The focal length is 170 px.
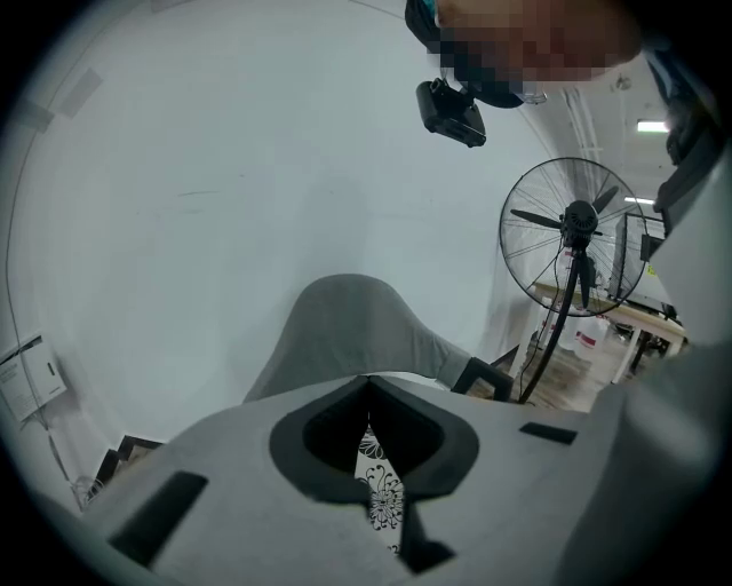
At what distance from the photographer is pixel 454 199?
63.2cm

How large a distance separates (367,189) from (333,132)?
0.673 feet

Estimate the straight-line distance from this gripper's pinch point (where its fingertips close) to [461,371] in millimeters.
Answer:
388

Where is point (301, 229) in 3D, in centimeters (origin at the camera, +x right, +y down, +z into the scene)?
(-17.3, -16.4, 42.4)

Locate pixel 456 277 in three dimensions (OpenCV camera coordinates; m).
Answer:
(0.396, -0.063, 0.713)

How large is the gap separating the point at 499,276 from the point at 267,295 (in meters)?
1.161

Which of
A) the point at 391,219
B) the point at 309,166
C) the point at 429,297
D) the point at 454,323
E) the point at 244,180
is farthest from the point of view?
the point at 454,323

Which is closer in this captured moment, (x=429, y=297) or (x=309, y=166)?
(x=309, y=166)

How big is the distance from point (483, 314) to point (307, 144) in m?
1.106

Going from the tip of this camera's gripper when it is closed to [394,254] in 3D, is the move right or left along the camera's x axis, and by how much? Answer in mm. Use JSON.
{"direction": "right", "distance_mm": 80}

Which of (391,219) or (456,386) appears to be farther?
(391,219)

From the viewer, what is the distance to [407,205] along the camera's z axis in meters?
0.544

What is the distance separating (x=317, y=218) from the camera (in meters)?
0.435

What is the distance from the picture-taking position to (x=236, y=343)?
39.4 centimetres

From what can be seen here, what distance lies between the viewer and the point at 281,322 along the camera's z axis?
0.440m

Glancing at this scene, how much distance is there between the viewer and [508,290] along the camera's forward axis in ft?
3.243

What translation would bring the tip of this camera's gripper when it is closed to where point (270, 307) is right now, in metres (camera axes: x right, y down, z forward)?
(-0.264, -0.012, 0.313)

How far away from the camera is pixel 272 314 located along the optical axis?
16.88 inches

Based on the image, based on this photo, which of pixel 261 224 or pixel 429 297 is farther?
pixel 429 297

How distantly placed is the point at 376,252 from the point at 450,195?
423 mm

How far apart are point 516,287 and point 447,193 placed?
976mm

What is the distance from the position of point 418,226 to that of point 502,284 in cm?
78.4

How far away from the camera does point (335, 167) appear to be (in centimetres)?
42.4

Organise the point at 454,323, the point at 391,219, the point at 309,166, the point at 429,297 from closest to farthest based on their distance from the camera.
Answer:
the point at 309,166
the point at 391,219
the point at 429,297
the point at 454,323

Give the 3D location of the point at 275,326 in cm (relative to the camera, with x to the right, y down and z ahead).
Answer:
(-25.1, 9.6, 43.5)

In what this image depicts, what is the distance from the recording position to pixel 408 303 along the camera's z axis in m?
0.618

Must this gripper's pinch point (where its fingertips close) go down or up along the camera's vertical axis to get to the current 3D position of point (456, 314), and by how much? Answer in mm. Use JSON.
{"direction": "down", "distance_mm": 53}
